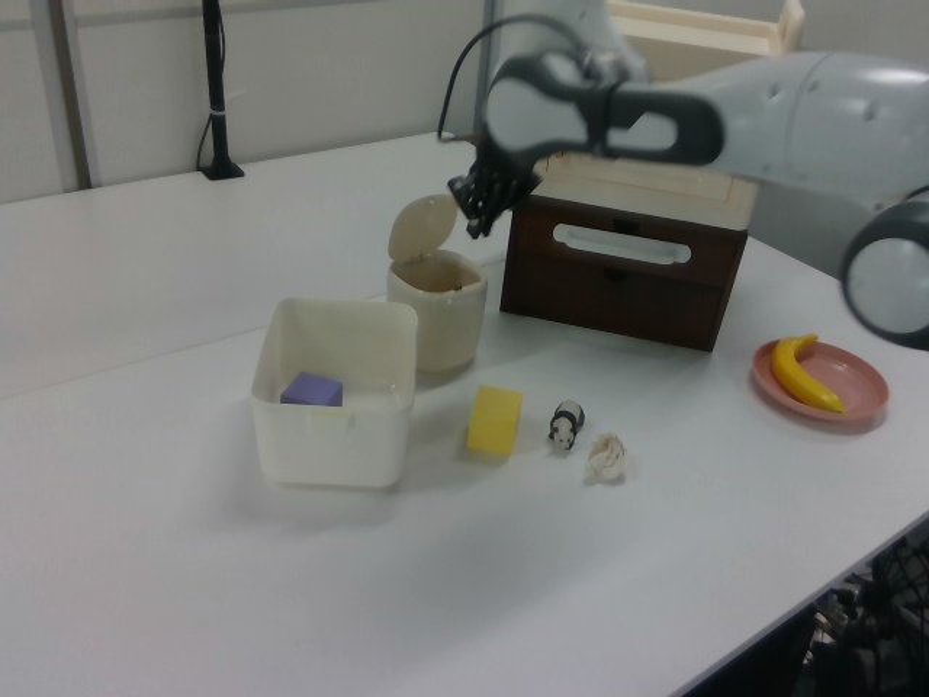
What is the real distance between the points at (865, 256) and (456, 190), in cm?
54.2
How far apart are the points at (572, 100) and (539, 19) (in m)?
0.148
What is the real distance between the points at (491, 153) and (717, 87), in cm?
35.2
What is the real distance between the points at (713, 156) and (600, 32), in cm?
22.0
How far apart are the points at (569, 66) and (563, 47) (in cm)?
7.2
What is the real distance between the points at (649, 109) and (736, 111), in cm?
7.2
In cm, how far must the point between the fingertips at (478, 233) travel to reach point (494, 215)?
3.8
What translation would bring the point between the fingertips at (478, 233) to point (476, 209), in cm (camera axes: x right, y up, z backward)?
-0.3, 2.2, 5.2
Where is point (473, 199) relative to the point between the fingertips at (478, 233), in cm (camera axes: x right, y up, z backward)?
-0.6, 3.6, 4.8
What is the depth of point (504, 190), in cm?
109.6
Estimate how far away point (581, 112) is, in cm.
78.8
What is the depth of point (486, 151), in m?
1.029
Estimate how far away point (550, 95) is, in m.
0.807
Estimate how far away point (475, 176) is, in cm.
105.9
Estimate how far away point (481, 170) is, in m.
1.048
